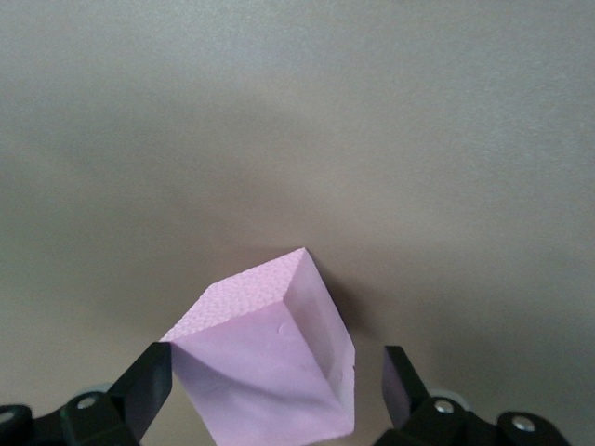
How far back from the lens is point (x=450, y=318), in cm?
18.2 cm.

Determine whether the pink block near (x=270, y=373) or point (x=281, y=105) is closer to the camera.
The pink block near (x=270, y=373).

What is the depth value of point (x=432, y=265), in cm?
17.6 cm.

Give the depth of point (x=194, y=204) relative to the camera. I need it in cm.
18.7 cm.

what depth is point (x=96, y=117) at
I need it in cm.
18.2 cm.

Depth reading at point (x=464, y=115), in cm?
15.7 cm.

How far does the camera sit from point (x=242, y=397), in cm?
14.4 cm.

